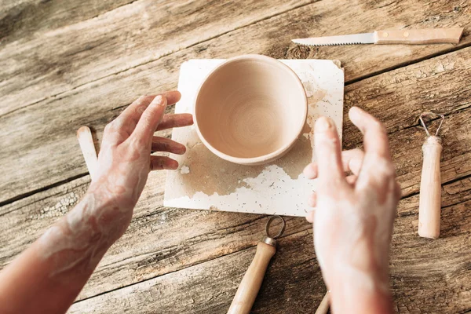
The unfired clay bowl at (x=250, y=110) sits 66.2 cm from the camera.
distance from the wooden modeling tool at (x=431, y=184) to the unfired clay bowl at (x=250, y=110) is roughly 23.3 cm
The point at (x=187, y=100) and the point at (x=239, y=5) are 15.2 cm apart.
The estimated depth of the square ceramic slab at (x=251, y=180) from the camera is 65.6 cm.
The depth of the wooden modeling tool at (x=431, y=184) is 60.2 cm.
